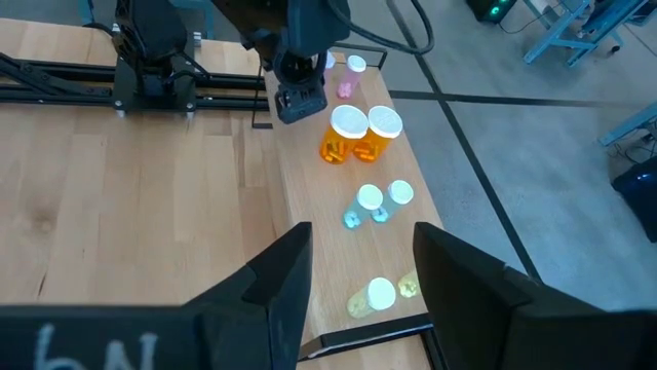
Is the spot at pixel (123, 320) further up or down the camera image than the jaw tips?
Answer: down
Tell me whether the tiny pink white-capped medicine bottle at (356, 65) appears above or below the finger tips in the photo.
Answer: above
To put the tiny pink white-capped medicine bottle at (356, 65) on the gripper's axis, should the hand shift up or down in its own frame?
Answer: up
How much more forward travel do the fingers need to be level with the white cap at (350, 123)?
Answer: 293 mm
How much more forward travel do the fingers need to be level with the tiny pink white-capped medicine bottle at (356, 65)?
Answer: 396 mm
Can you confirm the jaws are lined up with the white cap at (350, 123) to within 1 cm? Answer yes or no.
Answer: no
